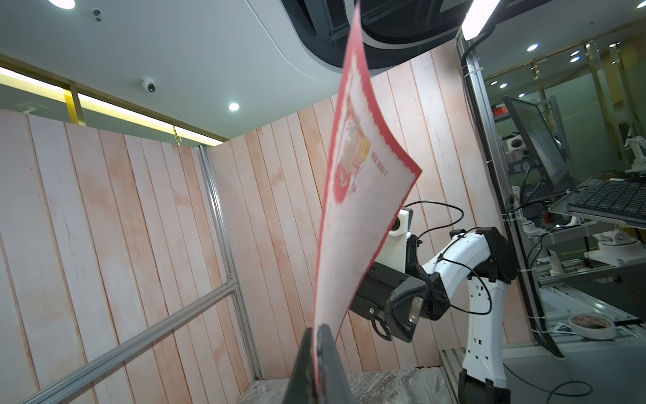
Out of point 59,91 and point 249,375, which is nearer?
point 249,375

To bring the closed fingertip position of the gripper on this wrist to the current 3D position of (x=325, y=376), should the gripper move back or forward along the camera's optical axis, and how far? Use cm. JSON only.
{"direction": "back", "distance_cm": 2.9}

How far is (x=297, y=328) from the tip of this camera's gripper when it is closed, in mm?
882

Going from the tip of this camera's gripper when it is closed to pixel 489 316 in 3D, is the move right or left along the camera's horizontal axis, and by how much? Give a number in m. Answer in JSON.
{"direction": "right", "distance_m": 0.363}

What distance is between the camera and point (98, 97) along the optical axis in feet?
6.389

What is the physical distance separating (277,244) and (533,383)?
82.1 centimetres

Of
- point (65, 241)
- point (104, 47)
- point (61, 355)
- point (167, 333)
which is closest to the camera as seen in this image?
point (61, 355)

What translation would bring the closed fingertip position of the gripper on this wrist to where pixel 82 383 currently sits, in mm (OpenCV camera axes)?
(-486, 292, 369)

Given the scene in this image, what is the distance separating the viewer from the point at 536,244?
2.087 ft

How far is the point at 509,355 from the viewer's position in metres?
0.652

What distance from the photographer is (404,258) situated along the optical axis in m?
0.348

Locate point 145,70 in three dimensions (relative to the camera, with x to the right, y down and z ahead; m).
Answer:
(-1.377, -1.027, 1.812)

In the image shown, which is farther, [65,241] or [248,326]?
[248,326]

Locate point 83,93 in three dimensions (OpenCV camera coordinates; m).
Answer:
(-1.928, -0.883, 1.866)

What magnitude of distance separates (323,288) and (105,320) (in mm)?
716

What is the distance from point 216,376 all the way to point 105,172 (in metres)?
0.687

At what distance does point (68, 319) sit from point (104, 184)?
0.313 m

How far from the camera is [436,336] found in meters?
0.756

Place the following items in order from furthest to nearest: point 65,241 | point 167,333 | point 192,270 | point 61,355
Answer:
point 192,270 → point 167,333 → point 65,241 → point 61,355

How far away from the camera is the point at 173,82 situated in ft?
6.585

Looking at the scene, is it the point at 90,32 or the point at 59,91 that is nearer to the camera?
the point at 90,32

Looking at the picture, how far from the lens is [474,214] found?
2.315ft

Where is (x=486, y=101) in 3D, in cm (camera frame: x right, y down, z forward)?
(48.4, -28.3, 64.7)

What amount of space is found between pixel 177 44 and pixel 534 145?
2.143m

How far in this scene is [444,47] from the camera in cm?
69.8

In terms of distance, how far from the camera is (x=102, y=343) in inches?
20.69

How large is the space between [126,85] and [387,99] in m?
2.281
